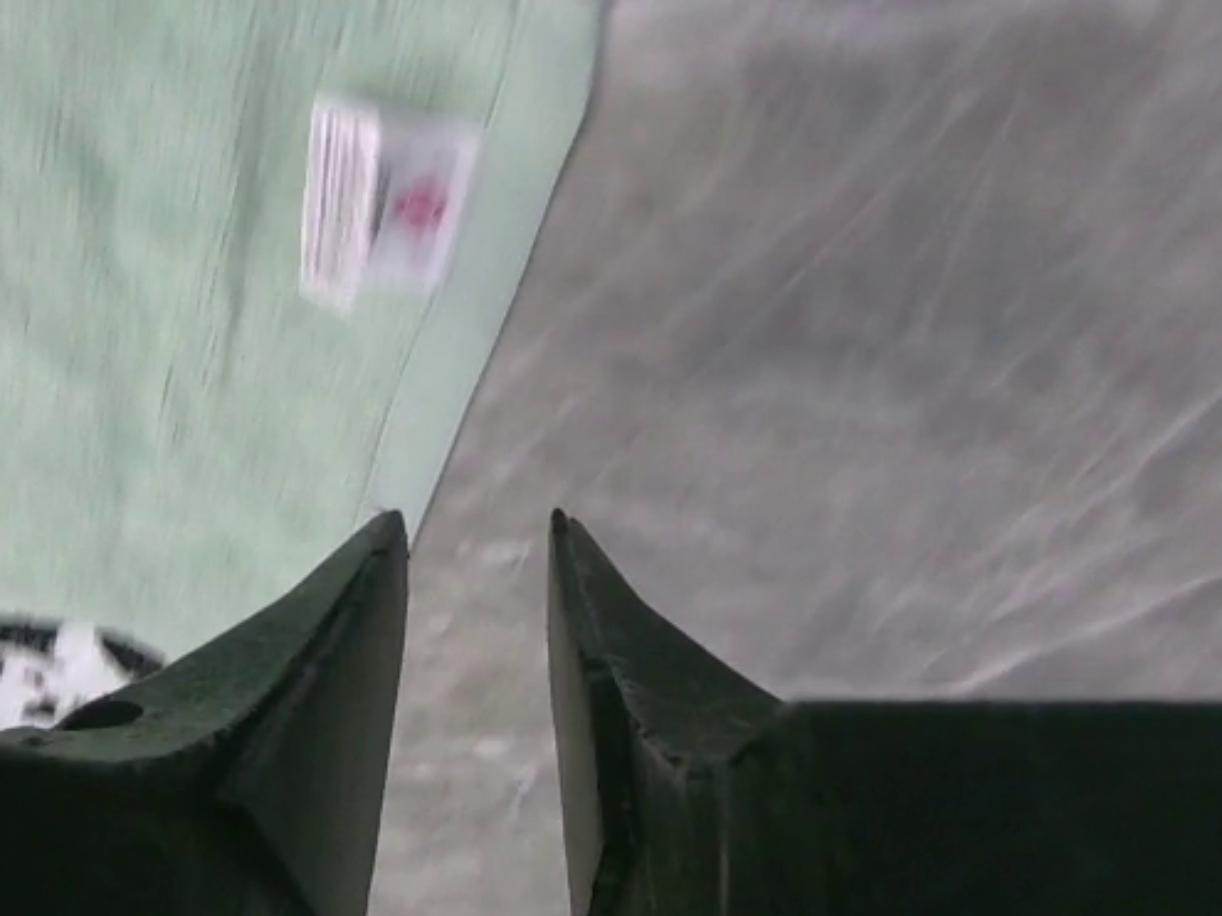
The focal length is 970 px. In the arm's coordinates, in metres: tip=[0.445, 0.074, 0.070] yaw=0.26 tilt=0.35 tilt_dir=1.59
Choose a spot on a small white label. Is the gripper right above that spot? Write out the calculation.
Small white label: at (386, 171)
Going straight down, the gripper lands at: (461, 371)
Offset right in the picture ~ -0.012 m
Offset up in the picture ~ 0.041 m
Picture right, in the arm's axes = (cos(yaw), sin(yaw)) = (cos(0.26), sin(0.26)) = (0.966, 0.257)
Picture up, in the arm's axes = (-sin(yaw), cos(yaw)) = (-0.257, 0.966)
Move = offset right * picture right + offset up * picture up = -0.012 * (0.966, 0.257) + 0.041 * (-0.257, 0.966) = (-0.022, 0.037) m
Target = tip + move = (0.445, 0.074) + (-0.022, 0.037) = (0.423, 0.111) m
Distance to move = sqrt((-0.022)**2 + 0.037**2) = 0.043 m
Lined up (within 0.02 m)? 0.043 >= 0.02, so no
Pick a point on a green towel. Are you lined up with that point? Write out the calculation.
Green towel: at (20, 369)
Going straight down, the gripper lands at: (461, 371)
Offset right in the picture ~ -0.086 m
Offset up in the picture ~ 0.005 m
Picture right, in the arm's axes = (cos(yaw), sin(yaw)) = (cos(0.26), sin(0.26)) = (0.966, 0.257)
Picture up, in the arm's axes = (-sin(yaw), cos(yaw)) = (-0.257, 0.966)
Move = offset right * picture right + offset up * picture up = -0.086 * (0.966, 0.257) + 0.005 * (-0.257, 0.966) = (-0.084, -0.017) m
Target = tip + move = (0.445, 0.074) + (-0.084, -0.017) = (0.361, 0.057) m
Distance to move = sqrt((-0.084)**2 + (-0.017)**2) = 0.086 m
Lined up (within 0.02 m)? 0.086 >= 0.02, so no
